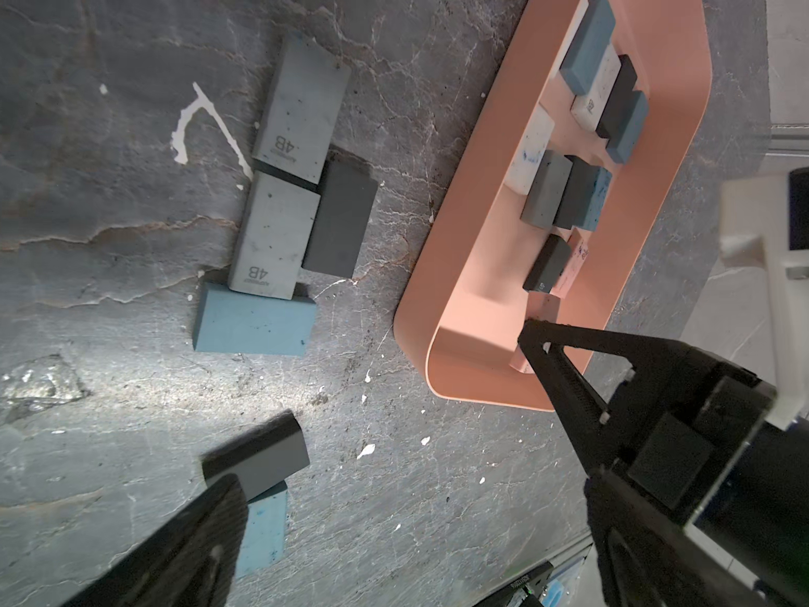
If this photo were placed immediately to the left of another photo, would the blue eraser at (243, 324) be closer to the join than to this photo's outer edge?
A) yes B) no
B)
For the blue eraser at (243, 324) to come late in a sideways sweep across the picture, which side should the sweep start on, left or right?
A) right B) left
A)
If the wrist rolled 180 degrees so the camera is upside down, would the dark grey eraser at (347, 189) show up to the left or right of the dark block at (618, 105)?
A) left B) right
B)
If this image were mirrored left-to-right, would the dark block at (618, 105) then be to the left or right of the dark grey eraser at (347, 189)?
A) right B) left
B)
